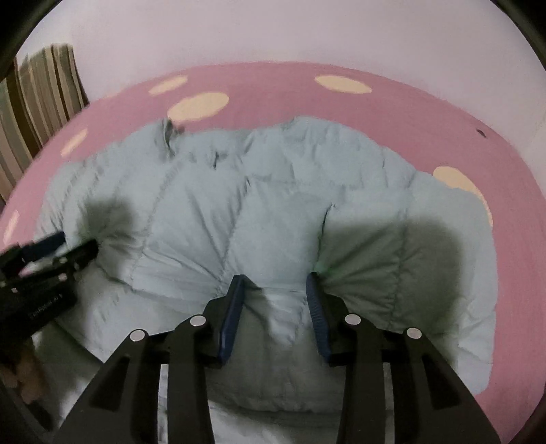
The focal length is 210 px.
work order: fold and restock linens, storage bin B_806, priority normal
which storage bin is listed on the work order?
B_806
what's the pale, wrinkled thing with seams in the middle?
it's a piece of folded or bunched-up fabric, maybe a garment.
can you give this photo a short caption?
a black gripper reaches over a bundle of pale grey-green fabric on a pink spotted surface.
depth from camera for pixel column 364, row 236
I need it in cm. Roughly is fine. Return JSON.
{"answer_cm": 13}
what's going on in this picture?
black gripper fingers are at a wrinkled, pale grey-green bundle of cloth lying on a pink surface with cream spots, with another dark mechanical part at the left edge.
